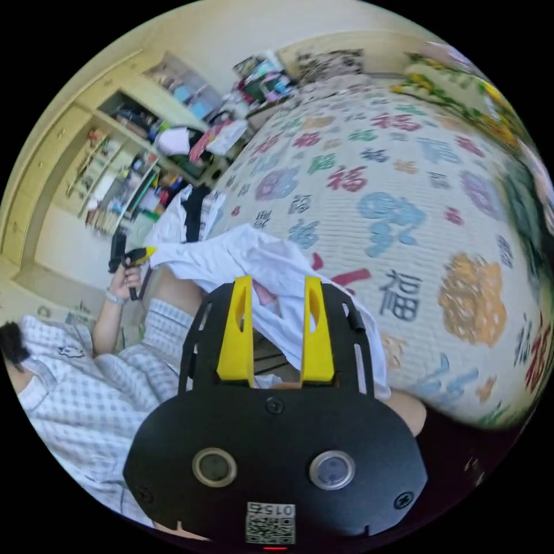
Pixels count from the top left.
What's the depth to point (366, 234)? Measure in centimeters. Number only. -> 28.8
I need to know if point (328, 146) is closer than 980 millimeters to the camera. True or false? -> True
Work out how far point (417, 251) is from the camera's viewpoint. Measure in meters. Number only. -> 0.226
